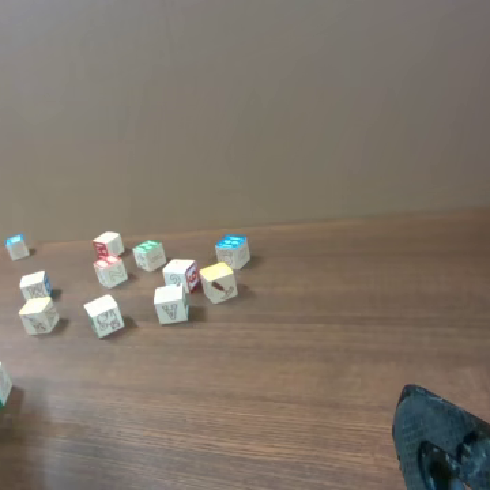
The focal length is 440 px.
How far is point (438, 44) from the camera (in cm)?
47.2
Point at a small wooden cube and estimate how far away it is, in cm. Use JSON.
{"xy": [218, 276], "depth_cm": 46.7}
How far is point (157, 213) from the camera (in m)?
0.677
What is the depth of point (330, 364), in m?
0.354
